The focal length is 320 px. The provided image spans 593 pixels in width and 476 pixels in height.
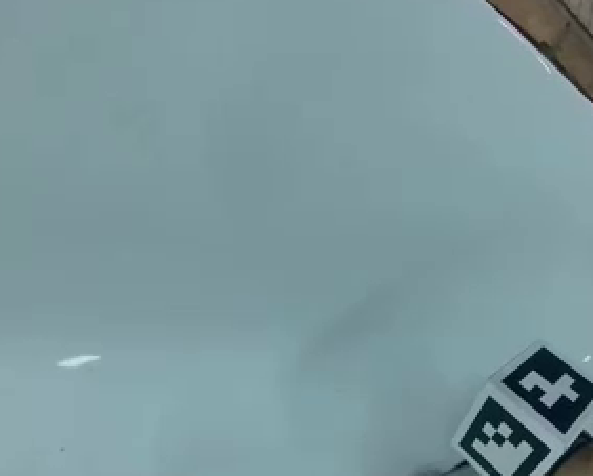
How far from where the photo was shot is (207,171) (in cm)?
28.1

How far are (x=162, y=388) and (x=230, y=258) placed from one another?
0.444ft

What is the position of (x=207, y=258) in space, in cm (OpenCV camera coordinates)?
(-7.9, 1.6, 30.4)

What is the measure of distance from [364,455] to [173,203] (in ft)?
1.001

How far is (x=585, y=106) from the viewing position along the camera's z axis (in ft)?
0.856

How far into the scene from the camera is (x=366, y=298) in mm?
334

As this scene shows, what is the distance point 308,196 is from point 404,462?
296 millimetres

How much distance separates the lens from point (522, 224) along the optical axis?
1.005 feet

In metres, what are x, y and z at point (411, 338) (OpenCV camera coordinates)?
(0.124, 0.110, 0.331)

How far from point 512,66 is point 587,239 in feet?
0.736

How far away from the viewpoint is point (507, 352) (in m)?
0.300

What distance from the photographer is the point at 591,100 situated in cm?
32.1

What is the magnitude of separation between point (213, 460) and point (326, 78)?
35.2cm

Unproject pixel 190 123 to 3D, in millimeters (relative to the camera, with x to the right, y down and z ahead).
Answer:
(-84, -88, 268)

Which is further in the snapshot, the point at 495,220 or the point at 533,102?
the point at 495,220

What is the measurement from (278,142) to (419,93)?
4.95 inches

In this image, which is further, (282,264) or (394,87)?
(282,264)

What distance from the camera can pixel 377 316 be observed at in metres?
0.335

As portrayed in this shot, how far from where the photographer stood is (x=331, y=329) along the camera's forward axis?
0.334 m

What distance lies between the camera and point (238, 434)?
292mm
